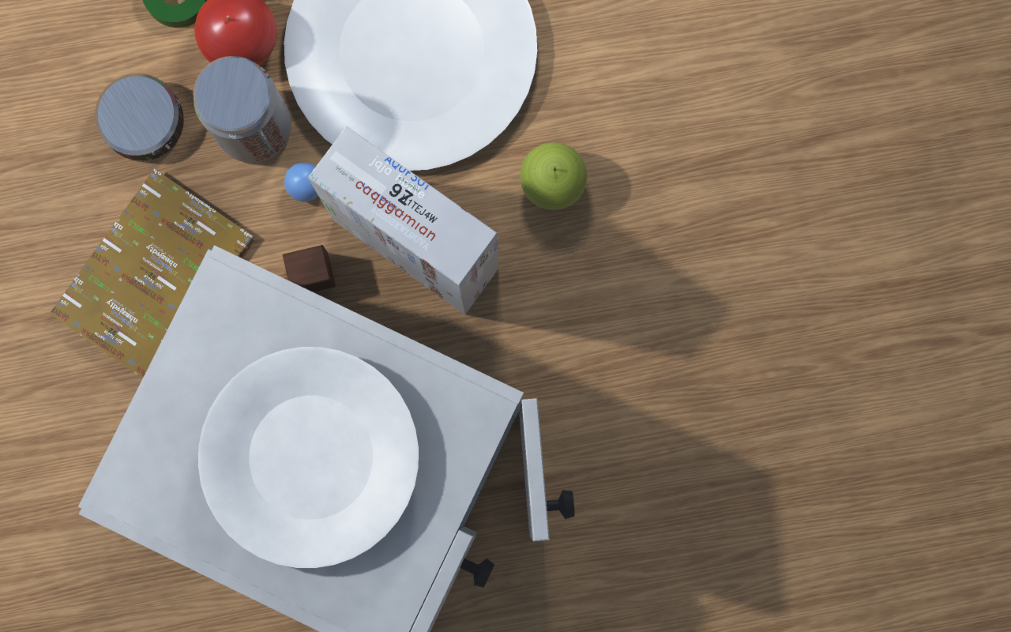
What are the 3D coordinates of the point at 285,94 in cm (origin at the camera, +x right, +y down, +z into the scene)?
(-22.8, -22.9, 164.3)

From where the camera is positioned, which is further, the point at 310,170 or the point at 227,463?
the point at 310,170

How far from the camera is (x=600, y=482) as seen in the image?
1.597 meters

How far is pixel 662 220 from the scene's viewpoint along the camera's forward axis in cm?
162.8

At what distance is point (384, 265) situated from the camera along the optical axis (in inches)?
63.87

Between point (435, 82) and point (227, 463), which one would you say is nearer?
point (227, 463)

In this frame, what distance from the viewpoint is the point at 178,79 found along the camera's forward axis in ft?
5.397

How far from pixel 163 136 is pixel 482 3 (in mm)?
354

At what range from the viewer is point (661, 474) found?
62.90 inches

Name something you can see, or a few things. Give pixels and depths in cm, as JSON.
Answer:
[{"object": "ball", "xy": [300, 182], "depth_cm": 159.2}, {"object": "jar", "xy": [242, 109], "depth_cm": 150.4}]

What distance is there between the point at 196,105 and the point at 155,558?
1.485 feet

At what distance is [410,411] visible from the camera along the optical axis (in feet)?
4.557

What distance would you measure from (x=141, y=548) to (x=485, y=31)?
0.632 meters

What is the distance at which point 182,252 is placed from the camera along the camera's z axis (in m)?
1.610

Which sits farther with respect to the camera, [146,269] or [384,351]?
[146,269]

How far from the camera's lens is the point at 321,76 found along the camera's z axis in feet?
5.363

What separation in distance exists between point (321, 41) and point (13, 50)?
32.1 centimetres

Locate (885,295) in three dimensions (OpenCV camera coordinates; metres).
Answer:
(0.388, -0.021, 1.619)
